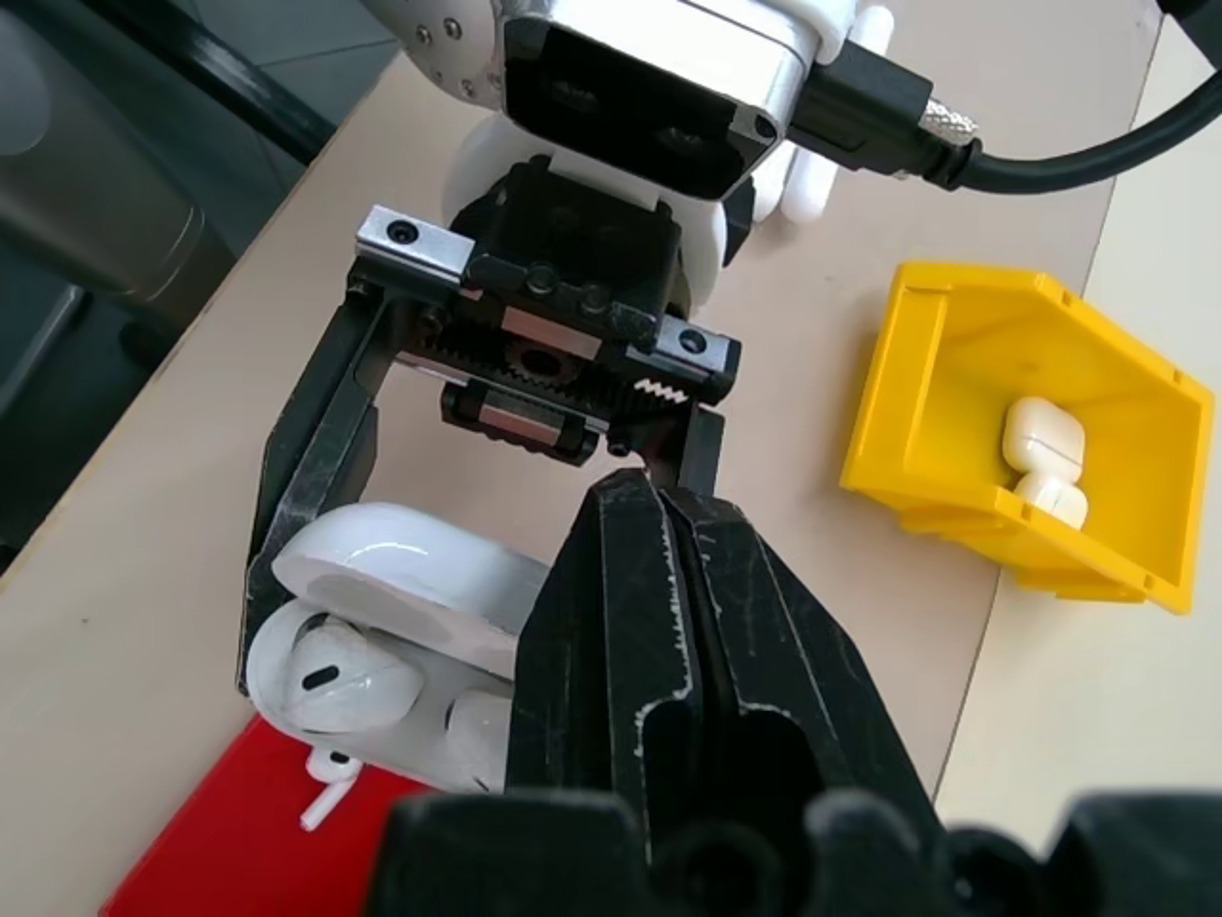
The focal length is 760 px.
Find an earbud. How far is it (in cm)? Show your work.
Location: (346, 686)
Opposite edges: (290, 656), (398, 720)
Size in pixels = sqrt((398 - 290)^2 + (720 - 656)^2) = 126 px
Real size: about 1.7 cm
Depth = focal length * real size / size in pixels = 760 * 1.7 / 126 = 10.3 cm
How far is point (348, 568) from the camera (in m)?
0.096
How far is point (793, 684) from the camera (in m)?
0.061
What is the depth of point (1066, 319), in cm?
33.6
